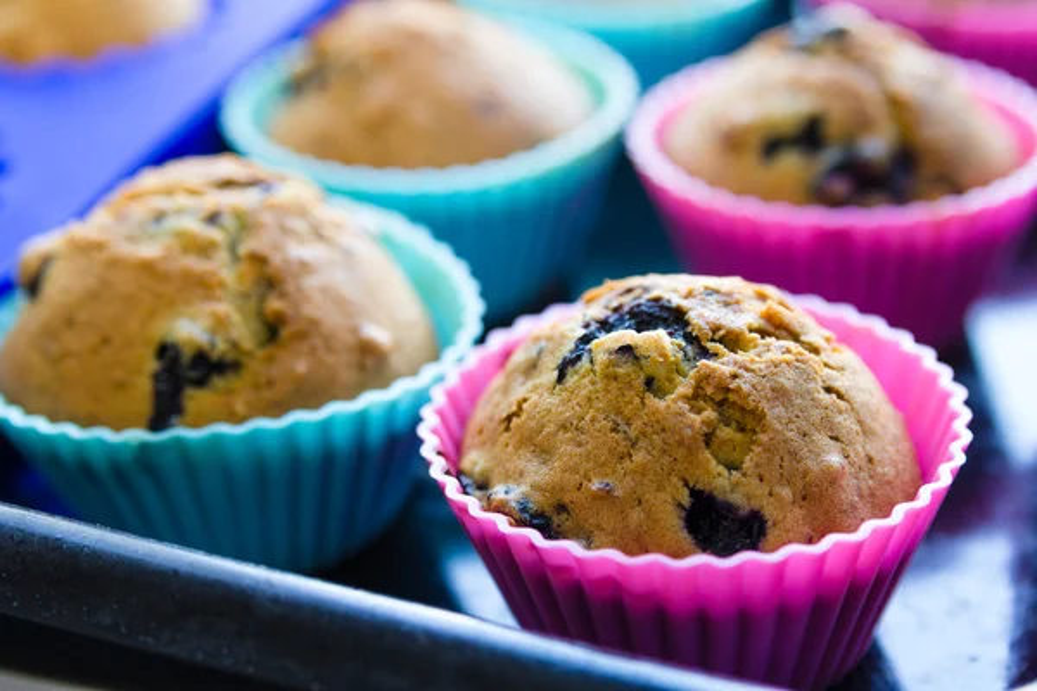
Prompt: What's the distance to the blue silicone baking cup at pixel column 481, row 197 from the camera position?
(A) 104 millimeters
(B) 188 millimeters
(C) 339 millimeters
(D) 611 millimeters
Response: C

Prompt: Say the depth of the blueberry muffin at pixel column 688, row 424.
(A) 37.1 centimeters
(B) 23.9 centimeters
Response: B

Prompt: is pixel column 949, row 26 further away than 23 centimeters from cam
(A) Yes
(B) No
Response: A

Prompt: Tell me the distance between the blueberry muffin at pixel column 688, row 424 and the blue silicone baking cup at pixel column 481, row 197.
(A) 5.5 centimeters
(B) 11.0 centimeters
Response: B

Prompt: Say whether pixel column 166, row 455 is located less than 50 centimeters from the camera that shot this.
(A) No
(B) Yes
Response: B

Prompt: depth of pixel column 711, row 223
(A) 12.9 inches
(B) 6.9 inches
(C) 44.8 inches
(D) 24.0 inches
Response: A

